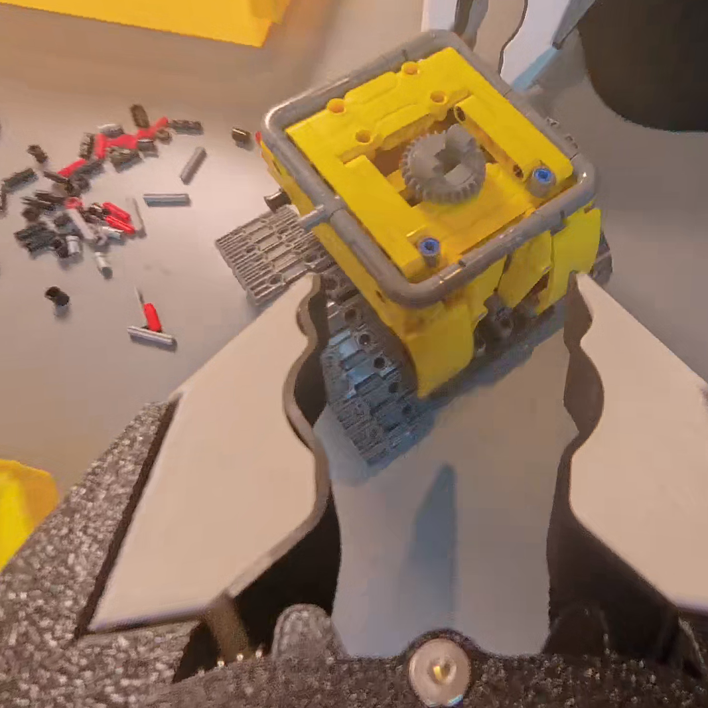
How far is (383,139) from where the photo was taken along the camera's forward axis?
190 mm

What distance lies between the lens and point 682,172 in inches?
11.68

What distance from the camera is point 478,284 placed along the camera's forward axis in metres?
0.18

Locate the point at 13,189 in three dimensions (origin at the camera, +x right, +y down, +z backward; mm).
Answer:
(-182, -93, -337)

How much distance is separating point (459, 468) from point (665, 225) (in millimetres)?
190

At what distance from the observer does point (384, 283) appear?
16.9 centimetres

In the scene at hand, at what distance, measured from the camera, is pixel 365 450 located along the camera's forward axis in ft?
0.80

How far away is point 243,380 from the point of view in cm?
10.2

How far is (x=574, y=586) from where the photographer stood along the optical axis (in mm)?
72

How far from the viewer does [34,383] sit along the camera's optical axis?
0.29m

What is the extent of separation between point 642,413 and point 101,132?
34.9 cm

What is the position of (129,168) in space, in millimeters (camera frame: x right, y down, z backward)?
(-124, -108, -336)

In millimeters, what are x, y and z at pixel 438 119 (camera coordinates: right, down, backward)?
(33, -89, -196)

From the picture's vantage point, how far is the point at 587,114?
31.9 centimetres
